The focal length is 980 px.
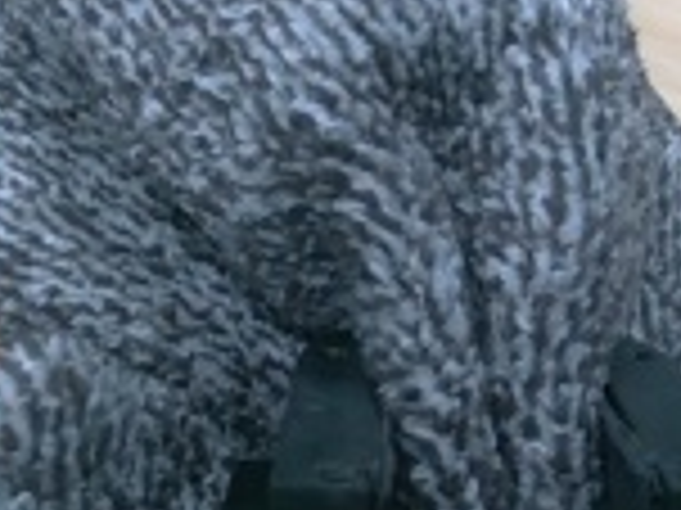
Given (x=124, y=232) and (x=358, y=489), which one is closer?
(x=358, y=489)

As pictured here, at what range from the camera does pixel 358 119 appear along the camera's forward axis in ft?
0.291

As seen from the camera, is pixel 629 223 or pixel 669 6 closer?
pixel 629 223

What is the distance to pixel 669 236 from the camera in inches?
4.23

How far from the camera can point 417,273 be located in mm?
86

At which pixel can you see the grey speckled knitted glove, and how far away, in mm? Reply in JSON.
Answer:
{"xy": [340, 142], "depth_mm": 88}

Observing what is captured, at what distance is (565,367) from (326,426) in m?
0.022

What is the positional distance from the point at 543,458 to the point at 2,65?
6.5cm

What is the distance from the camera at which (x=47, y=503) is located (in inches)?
3.53

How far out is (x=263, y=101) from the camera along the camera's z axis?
9.0 centimetres

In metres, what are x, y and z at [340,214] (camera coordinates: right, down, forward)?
(0.000, -0.003, 0.088)

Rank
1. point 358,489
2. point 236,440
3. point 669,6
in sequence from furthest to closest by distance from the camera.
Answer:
point 669,6 → point 236,440 → point 358,489

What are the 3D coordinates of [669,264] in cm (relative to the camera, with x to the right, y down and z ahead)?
(3.7, 0.1, 10.8)

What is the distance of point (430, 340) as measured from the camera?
0.084 meters

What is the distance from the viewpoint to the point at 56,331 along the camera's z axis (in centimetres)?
9.6

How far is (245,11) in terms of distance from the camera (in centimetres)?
9.3

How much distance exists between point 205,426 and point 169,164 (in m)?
0.025
